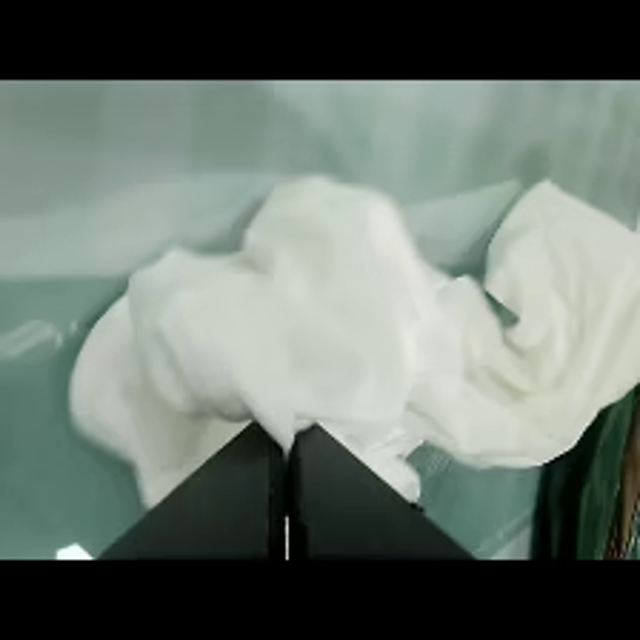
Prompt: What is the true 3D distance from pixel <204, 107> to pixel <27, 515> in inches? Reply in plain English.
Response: approx 6.0 in

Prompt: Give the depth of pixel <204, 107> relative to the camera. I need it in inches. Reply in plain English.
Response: Approximately 9.6 in.

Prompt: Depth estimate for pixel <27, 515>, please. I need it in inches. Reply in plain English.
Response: 9.0 in or so.

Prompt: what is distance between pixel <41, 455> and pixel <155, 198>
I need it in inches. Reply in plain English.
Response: Around 3.8 in, point to point.

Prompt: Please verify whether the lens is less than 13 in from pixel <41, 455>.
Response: yes

